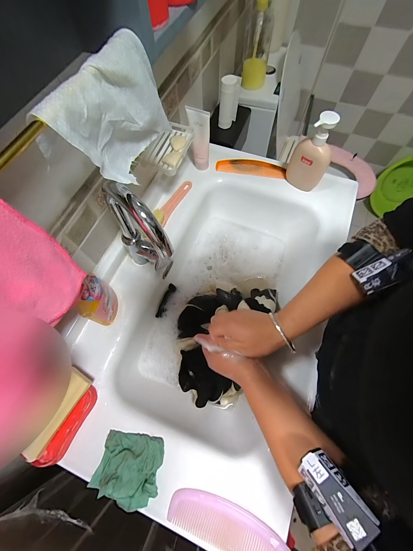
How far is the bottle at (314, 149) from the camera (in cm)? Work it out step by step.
Edge pixels: (334, 111), (296, 188)
Actual size: about 19.7 cm
Size in pixels = sqrt((334 - 296)^2 + (188 - 111)^2) = 86 px
Focal length: about 230 px
Depth = focal length * actual size / size in pixels = 230 * 19.7 / 86 = 52.7 cm
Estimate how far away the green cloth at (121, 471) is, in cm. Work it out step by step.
Edge pixels: (154, 436), (124, 511)
Actual size: about 13.1 cm
Size in pixels = sqrt((154 - 124)^2 + (511 - 436)^2) = 81 px
Depth = focal length * actual size / size in pixels = 230 * 13.1 / 81 = 37.2 cm
